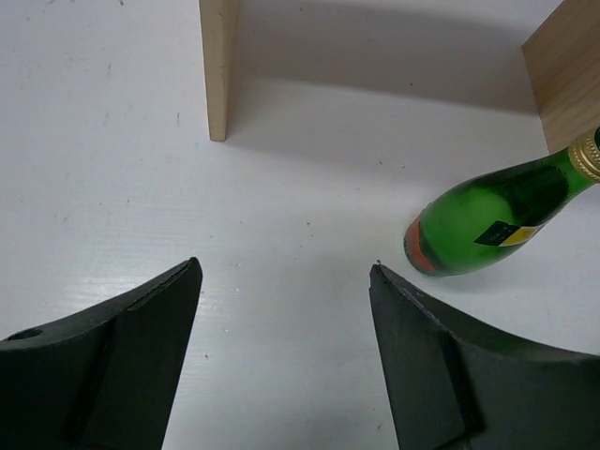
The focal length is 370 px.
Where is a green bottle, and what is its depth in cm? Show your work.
Position in the image: (484, 219)
Opposite edges: (495, 172), (524, 243)
Apparent size = √((524 - 495)² + (243 - 172)²) = 77 px
Real size ≈ 5.2 cm
Distance = focal length × real size / apparent size = 370 × 5.2 / 77 = 25.0 cm
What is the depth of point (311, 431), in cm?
28.3
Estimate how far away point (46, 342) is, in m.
0.07
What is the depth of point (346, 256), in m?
0.34
